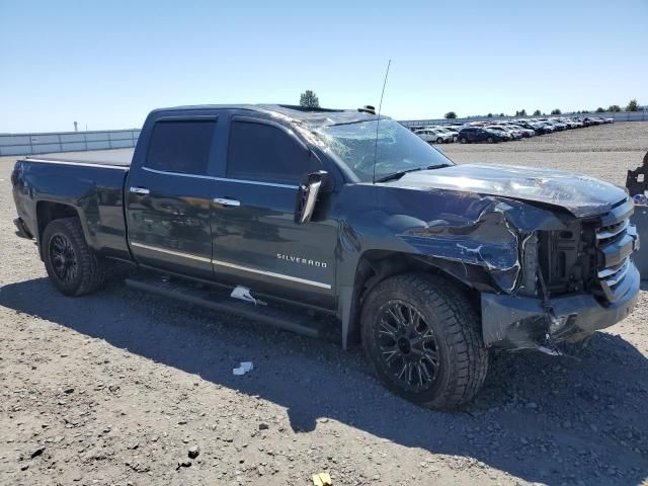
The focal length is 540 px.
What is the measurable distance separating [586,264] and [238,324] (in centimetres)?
304

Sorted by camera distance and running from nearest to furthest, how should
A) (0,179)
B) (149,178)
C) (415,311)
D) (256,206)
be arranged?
(415,311)
(256,206)
(149,178)
(0,179)

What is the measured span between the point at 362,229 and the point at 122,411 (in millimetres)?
2018

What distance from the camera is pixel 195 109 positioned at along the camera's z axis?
4.88m

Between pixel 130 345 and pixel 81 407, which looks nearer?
pixel 81 407

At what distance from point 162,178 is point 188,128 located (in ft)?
1.69

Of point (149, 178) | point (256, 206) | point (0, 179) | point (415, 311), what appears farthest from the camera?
point (0, 179)

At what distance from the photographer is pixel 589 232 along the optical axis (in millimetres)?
3281

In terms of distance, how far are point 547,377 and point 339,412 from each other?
158 cm

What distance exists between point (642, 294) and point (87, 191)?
572cm

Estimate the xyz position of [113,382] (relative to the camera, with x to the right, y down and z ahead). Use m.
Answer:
(-1.57, 1.04, 4.03)

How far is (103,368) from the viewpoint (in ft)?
14.0

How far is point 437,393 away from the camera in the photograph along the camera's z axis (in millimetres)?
3418

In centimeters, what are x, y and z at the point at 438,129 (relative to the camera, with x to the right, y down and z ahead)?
(1028, -1019, 4822)

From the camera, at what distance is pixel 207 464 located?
3.04m

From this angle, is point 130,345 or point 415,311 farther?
point 130,345

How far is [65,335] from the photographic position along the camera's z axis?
4.94 meters

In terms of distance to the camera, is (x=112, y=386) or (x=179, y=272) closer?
(x=112, y=386)

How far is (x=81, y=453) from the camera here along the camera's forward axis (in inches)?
125

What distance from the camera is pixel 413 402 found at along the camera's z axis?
11.7ft

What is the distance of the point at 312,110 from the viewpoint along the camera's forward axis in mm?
4980

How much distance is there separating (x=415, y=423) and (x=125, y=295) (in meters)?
3.86

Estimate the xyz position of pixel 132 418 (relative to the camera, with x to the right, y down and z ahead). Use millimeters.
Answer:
(-1250, 1144, 3512)
